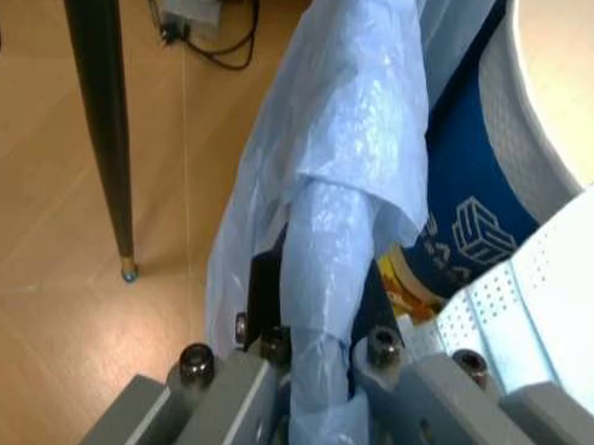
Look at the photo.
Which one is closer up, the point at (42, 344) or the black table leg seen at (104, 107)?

The nearer one is the black table leg seen at (104, 107).

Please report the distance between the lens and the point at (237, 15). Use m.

0.967 metres.

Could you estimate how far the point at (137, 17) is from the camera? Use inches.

35.4 inches from the camera.

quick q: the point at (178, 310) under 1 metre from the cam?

Yes.

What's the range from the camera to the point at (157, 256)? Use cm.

Around 77.5 centimetres.

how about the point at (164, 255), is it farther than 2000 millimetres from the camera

No.

